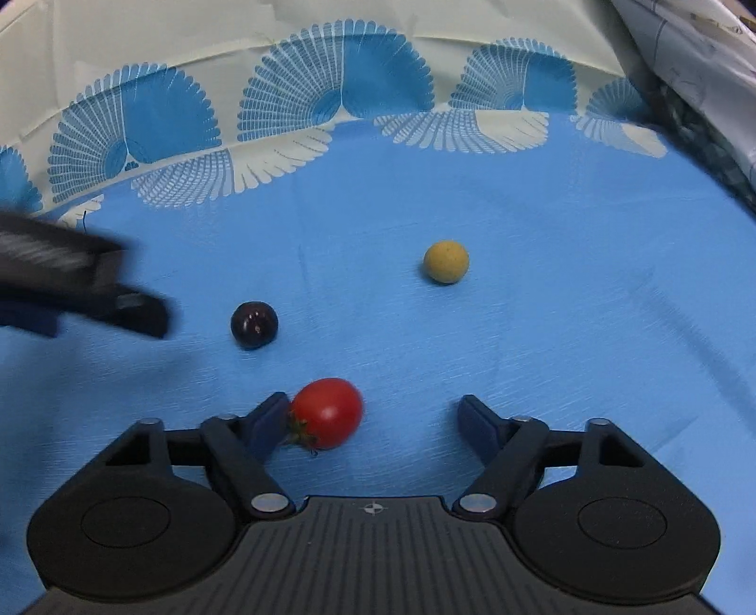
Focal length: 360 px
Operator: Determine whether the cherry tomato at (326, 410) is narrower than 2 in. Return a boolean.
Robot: True
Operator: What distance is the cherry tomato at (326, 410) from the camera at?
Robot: 0.136 m
